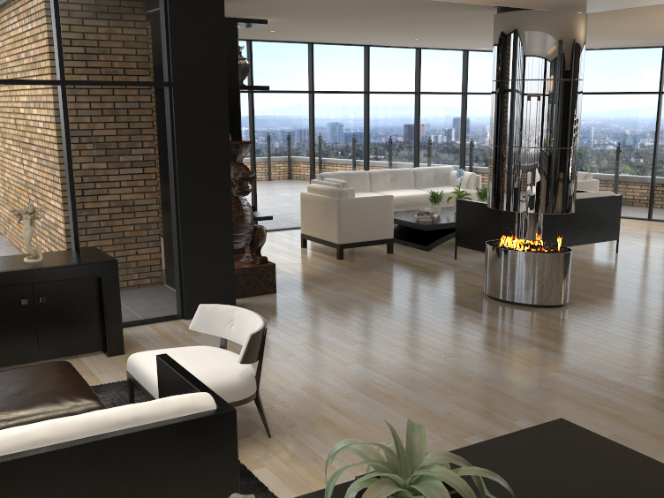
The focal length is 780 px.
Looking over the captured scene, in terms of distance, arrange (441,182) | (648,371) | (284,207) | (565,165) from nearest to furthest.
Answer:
(648,371)
(565,165)
(284,207)
(441,182)

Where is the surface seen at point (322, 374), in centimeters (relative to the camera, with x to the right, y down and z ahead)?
(-7, 89, 551)

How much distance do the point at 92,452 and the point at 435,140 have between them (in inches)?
434

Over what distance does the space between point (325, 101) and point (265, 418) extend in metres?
8.17

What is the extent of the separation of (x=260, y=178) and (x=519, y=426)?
25.1ft

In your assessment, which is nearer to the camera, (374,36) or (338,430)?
(338,430)

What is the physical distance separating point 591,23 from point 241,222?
4.48 meters

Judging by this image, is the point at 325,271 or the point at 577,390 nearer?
the point at 577,390

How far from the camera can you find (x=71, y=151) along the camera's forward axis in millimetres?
6365

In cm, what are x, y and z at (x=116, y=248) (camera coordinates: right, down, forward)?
(-181, 0, 666)

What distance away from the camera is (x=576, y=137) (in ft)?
22.9

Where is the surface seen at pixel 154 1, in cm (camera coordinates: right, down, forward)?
(-144, -201, 652)

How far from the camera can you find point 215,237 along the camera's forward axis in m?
6.99

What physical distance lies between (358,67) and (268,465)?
899 centimetres

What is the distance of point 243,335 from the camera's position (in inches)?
182

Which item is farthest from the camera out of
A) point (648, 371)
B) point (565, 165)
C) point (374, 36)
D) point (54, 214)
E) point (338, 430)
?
point (374, 36)

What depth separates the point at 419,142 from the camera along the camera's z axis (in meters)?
13.0

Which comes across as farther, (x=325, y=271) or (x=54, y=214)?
(x=325, y=271)

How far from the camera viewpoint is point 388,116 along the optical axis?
12574 millimetres

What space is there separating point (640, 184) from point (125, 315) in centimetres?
915

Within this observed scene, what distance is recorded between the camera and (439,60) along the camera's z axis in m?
12.9

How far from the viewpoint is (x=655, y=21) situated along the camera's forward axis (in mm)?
8451

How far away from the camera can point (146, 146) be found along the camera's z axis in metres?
6.66
